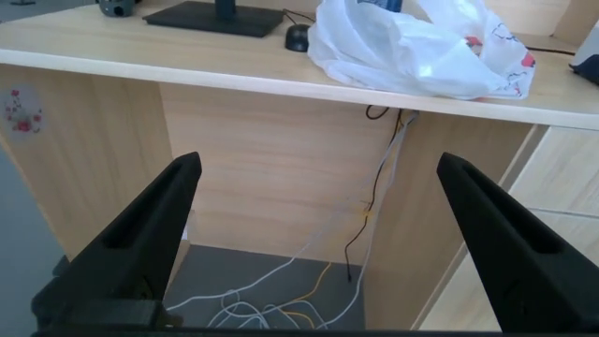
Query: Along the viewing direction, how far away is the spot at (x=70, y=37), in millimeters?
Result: Approximately 444 mm.
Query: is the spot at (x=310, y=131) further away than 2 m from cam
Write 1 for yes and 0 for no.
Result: 0
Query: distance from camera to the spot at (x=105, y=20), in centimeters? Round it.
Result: Approximately 55 cm.
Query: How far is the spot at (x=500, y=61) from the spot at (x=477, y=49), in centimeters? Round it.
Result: Approximately 7 cm.
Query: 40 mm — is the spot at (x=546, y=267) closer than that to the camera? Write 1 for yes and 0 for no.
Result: 0
